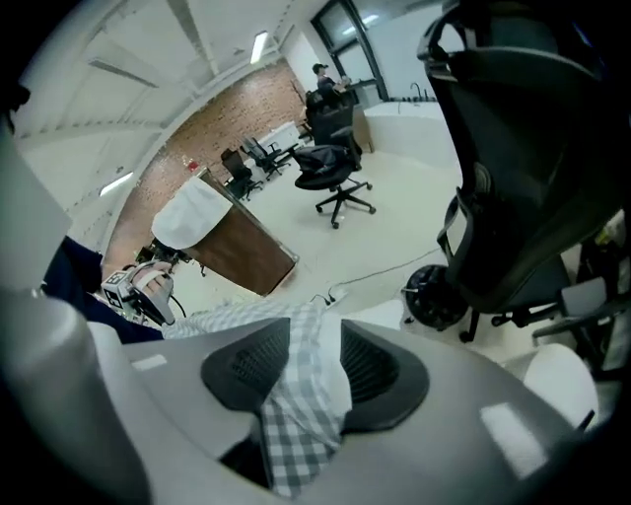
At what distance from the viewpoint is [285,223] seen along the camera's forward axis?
6.283ft

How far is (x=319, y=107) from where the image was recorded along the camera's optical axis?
107.3cm

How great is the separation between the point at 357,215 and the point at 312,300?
2.960 feet

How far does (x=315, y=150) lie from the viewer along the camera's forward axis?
3.411 ft

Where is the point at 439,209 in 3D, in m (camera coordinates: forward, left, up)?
(1.047, -1.058, 0.316)

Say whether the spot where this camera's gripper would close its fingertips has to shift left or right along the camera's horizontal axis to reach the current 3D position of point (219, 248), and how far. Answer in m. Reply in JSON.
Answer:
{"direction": "left", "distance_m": 0.544}

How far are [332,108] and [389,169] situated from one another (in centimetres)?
100.8

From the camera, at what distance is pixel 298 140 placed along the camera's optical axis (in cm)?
325.4

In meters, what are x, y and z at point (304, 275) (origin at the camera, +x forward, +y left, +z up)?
(1.312, 0.102, -0.259)

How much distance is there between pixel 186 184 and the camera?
53.0cm

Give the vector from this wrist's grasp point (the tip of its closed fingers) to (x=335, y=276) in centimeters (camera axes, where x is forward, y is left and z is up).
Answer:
(105.9, -16.6, -18.6)

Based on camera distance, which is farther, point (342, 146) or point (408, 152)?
point (408, 152)

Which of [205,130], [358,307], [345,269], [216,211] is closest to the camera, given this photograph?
[216,211]

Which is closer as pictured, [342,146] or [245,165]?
[342,146]

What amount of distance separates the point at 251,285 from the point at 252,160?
3453 millimetres

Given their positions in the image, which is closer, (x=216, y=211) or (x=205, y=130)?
(x=216, y=211)

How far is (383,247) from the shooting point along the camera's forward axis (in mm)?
1123

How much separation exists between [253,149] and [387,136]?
2752 millimetres

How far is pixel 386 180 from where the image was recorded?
152.3cm

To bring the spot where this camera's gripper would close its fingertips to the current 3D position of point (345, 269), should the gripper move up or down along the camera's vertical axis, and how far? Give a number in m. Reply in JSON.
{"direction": "down", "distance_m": 0.131}

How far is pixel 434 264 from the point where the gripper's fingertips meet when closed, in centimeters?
87.0

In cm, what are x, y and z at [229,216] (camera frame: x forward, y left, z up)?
(74.3, 47.1, 16.4)

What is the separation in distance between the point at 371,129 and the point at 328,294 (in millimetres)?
2259

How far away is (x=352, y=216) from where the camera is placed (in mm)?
1450

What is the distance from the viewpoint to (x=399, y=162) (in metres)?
1.615

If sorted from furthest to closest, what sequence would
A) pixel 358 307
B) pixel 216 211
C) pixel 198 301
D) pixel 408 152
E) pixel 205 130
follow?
pixel 205 130, pixel 198 301, pixel 408 152, pixel 358 307, pixel 216 211

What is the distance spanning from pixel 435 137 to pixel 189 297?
13.438ft
